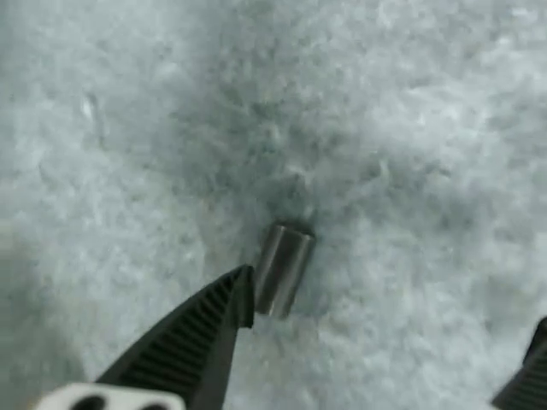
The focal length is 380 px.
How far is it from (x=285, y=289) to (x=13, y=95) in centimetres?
15.0

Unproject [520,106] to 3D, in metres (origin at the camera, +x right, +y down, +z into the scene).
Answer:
(0.083, -0.035, 0.135)

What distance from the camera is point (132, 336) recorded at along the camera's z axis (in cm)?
16.5

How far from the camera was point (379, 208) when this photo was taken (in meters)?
0.144

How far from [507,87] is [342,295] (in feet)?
0.312

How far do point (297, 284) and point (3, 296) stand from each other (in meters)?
0.138

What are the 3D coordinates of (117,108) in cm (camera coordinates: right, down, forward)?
(-7.0, -4.1, 16.4)

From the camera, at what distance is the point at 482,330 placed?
13.8cm

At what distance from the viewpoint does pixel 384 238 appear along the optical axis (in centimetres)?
14.4

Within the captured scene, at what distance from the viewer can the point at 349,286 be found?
0.482 ft

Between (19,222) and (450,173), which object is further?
(19,222)

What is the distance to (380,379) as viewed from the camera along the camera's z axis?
146mm

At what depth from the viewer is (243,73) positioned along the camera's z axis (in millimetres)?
154

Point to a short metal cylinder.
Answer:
(285,270)

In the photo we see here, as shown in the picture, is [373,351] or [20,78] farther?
[20,78]

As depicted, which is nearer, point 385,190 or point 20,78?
point 385,190

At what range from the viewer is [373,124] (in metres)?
0.145

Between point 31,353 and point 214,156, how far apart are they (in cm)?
12.4
